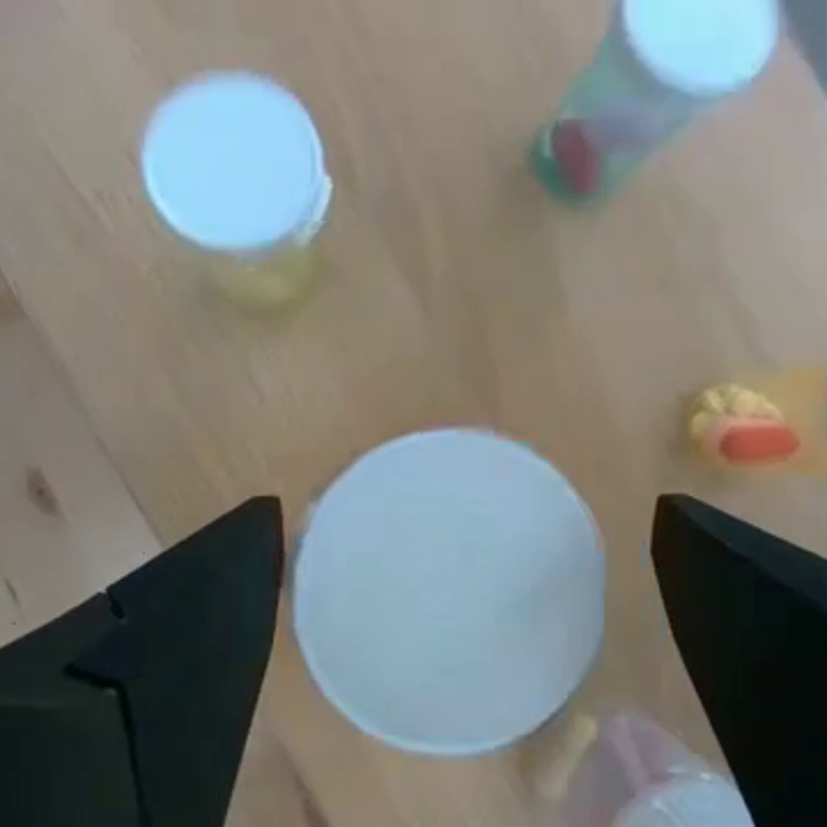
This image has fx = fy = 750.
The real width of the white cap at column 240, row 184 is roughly 2.5 cm.
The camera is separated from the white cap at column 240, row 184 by 10.5 cm.
